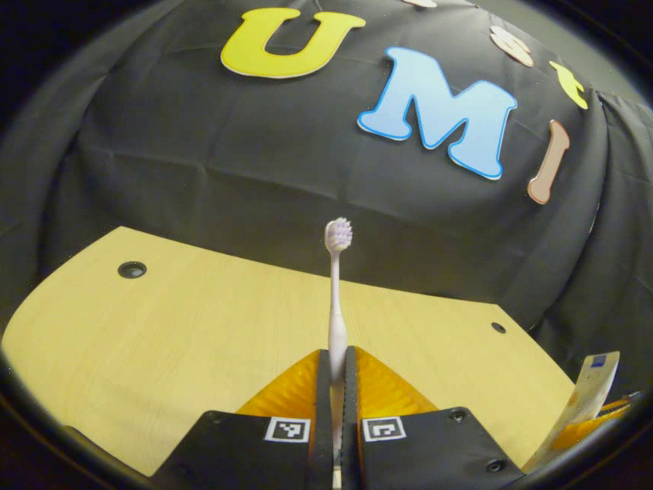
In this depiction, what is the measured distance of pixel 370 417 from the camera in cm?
6.8

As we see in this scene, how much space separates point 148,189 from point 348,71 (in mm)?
499

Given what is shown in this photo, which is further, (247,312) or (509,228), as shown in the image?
(509,228)

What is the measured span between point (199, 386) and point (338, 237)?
0.227 meters

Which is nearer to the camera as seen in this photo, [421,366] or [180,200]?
[421,366]

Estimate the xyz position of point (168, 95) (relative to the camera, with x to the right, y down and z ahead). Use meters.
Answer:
(-0.325, -0.351, 0.322)

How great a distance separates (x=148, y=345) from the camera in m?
0.206

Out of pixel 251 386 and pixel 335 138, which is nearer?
pixel 251 386

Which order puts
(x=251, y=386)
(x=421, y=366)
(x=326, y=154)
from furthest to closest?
1. (x=326, y=154)
2. (x=421, y=366)
3. (x=251, y=386)

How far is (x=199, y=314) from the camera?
0.296 meters

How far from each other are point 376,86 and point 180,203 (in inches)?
19.19

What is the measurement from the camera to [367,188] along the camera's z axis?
1.549ft

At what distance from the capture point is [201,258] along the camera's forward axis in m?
0.445

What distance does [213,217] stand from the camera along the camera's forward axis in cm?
46.7

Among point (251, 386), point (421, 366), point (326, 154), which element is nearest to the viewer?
point (251, 386)

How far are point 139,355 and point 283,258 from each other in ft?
1.214

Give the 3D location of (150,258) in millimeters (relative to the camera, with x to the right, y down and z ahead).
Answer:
(-341, 27, 379)

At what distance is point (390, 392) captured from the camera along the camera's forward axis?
0.279 ft

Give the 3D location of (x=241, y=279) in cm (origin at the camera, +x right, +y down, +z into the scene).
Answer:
(-15.8, 7.2, 42.6)

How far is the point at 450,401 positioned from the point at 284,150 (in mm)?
550

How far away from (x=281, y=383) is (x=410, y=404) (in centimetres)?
6.0

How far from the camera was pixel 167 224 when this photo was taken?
18.11 inches

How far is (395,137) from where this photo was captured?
0.427 meters
